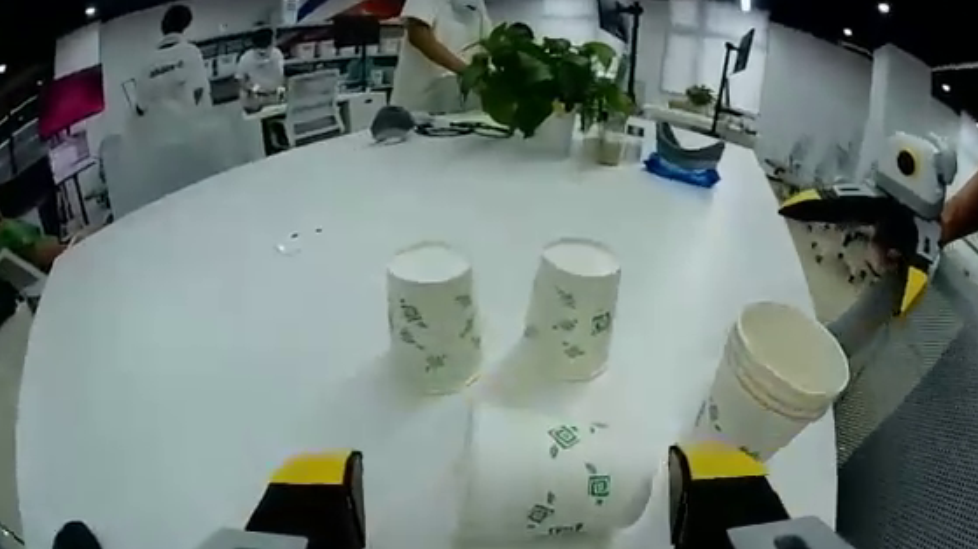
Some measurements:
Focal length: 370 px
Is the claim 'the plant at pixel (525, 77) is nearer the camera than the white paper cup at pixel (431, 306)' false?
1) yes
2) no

1

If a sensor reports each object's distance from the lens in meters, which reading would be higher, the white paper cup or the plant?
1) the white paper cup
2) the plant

2

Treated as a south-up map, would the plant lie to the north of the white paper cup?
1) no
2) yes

1

